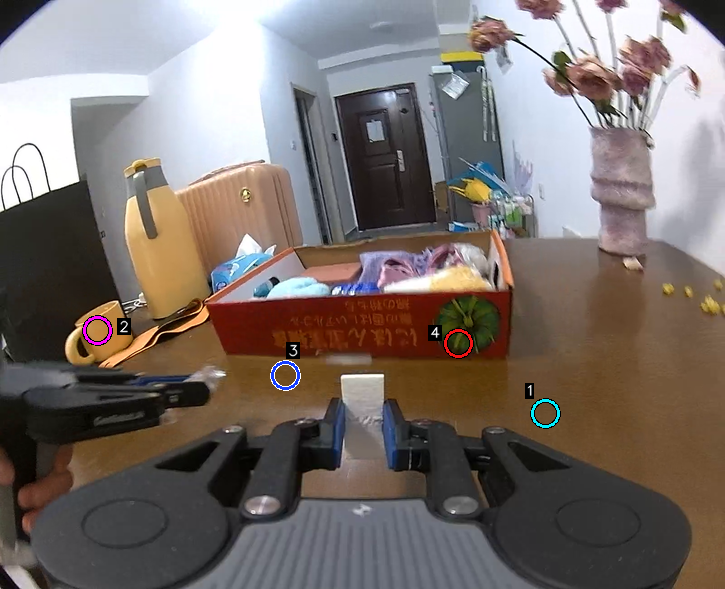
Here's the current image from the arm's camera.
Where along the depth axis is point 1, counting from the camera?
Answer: 21.4cm or so.
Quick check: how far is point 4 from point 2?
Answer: Roughly 53.5cm.
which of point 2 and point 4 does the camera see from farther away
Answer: Point 2 is farther.
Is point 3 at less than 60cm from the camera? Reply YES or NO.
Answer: YES
